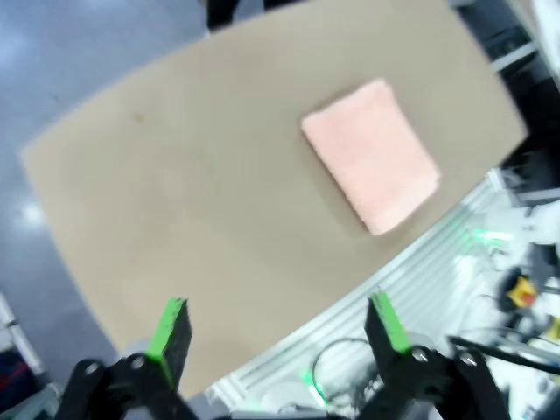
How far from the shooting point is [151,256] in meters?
0.527

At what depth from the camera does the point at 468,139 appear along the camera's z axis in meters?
0.698

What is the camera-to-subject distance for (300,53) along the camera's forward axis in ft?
2.031

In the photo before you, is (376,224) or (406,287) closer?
(376,224)

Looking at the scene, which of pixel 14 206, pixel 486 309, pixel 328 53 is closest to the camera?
pixel 328 53

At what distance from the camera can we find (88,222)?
0.506m

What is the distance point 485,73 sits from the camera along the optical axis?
74.2cm

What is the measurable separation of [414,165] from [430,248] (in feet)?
1.079

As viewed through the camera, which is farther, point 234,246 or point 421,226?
point 421,226

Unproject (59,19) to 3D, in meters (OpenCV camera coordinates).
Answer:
(-1.305, -1.162, 1.298)

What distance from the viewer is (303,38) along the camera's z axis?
624 millimetres

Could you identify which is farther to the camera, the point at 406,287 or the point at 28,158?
the point at 406,287

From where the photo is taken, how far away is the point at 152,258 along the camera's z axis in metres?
0.527

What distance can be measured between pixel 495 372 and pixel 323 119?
38.20 inches

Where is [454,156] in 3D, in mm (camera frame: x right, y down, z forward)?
(425, -143, 682)

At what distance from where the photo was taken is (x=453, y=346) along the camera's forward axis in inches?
30.74

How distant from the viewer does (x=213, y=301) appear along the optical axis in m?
0.544

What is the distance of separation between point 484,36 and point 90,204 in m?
2.894

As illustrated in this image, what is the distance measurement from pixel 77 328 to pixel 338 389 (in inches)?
49.67

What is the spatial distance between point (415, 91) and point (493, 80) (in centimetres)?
35.0

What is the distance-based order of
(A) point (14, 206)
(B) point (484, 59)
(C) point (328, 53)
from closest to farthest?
(C) point (328, 53), (B) point (484, 59), (A) point (14, 206)

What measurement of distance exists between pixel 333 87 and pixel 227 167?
0.283 meters

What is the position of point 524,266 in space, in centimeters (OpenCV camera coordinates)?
(83.0, 17.4, 83.9)
